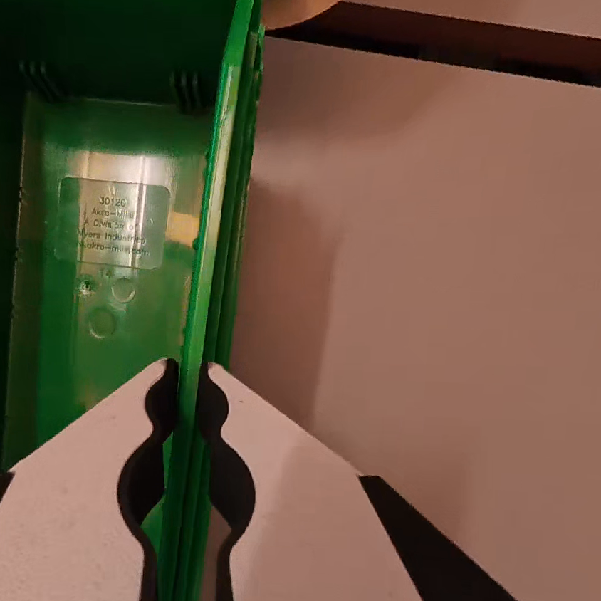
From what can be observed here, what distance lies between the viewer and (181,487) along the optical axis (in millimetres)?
131

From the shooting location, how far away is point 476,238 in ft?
1.095

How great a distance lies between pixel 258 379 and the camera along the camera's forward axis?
0.322 meters

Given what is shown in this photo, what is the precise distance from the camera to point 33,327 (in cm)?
22.0

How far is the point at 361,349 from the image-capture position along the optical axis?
1.073 ft

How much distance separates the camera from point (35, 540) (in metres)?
0.070

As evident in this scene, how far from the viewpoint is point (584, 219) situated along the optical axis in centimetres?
33.8

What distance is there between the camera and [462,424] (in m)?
0.329

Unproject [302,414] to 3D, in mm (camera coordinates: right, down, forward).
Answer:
(-1, 67, 323)

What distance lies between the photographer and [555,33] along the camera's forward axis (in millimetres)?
339
